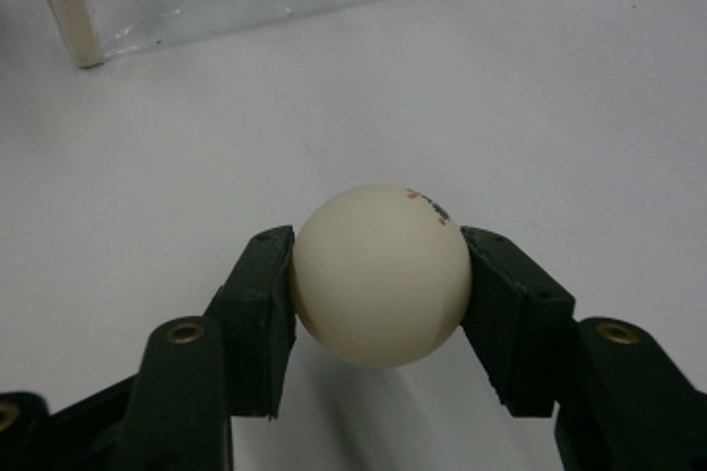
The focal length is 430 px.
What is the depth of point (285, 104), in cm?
17.9
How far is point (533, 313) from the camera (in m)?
0.06
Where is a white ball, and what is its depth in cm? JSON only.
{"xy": [380, 275], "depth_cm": 6.8}
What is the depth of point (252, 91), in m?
0.18
